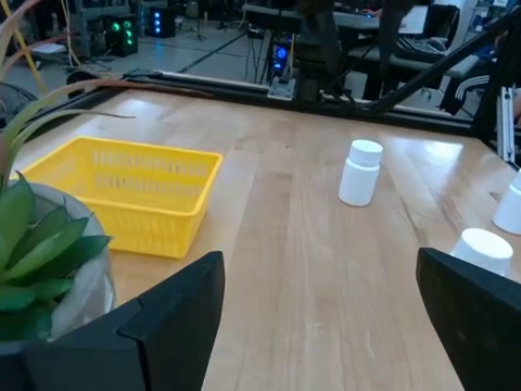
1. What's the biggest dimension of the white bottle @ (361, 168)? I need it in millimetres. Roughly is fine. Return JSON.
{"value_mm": 77}
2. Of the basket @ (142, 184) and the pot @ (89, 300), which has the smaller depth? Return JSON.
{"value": "pot"}
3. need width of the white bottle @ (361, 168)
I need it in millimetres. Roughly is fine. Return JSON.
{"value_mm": 38}
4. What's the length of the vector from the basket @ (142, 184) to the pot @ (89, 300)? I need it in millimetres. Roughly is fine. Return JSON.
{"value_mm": 278}
